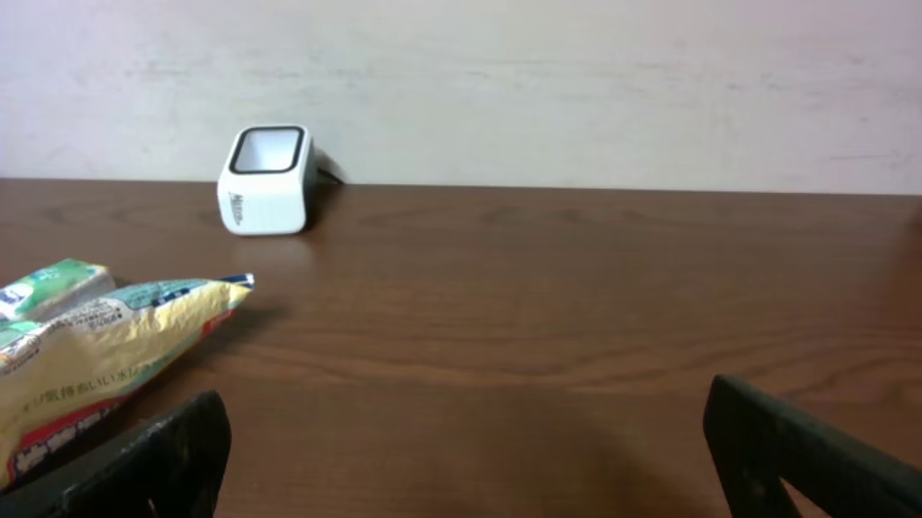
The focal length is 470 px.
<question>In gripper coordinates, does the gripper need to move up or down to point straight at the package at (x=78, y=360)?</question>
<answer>Down.</answer>
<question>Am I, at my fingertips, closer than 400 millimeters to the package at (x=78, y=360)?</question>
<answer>Yes.</answer>
